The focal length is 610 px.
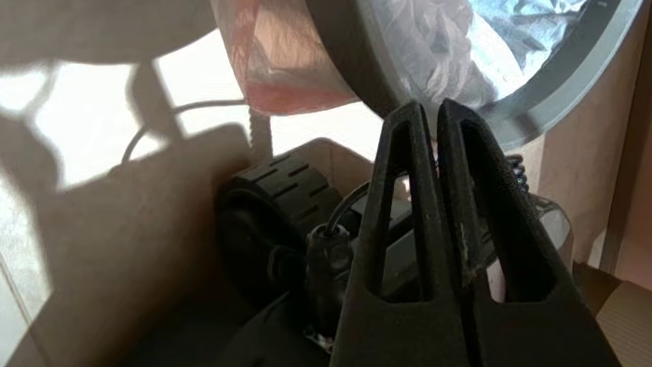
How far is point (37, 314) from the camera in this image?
466mm

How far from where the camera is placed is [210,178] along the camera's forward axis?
1.733 feet

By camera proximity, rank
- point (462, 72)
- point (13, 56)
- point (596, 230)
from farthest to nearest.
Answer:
point (596, 230) → point (13, 56) → point (462, 72)

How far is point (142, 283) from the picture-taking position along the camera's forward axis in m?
0.521

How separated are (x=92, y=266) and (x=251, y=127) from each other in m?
0.168

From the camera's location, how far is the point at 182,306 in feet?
1.787

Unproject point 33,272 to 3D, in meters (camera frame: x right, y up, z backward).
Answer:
(-0.206, -0.062, -0.452)

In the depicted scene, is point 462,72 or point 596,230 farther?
point 596,230

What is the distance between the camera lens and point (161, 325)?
1.739 ft

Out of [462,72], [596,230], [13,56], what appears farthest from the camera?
[596,230]

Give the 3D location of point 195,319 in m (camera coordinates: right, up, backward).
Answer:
(-0.107, -0.111, -0.518)

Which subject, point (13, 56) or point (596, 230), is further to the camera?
point (596, 230)

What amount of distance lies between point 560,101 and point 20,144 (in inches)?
13.29

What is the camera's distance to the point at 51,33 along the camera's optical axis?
39.8cm

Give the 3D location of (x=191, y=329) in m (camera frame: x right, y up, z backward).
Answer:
(-0.107, -0.116, -0.507)

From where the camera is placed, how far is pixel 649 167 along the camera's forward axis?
1.135 metres

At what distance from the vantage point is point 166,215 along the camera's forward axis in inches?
20.16

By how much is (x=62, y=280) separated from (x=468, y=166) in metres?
0.429

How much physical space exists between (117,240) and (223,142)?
114 millimetres

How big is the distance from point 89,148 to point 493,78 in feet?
1.010

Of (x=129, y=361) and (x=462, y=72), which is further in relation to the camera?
(x=129, y=361)

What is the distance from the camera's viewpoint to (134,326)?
1.742 feet

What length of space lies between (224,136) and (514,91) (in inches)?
12.29
